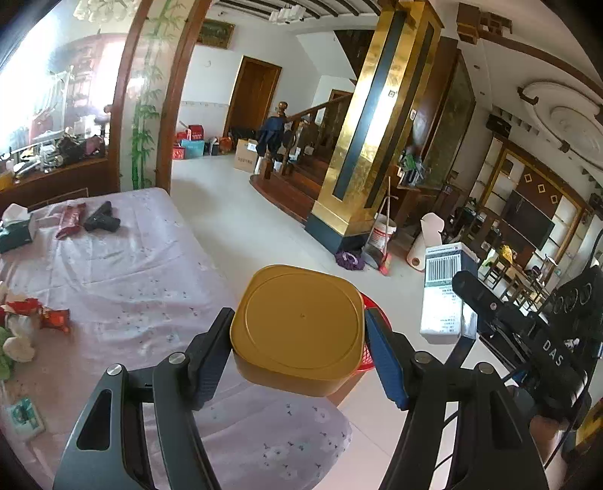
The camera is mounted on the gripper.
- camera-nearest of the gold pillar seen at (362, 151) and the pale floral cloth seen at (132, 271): the pale floral cloth
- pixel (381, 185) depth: 1.96 m
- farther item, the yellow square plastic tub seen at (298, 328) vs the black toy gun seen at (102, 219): the black toy gun
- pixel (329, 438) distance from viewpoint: 0.23 m
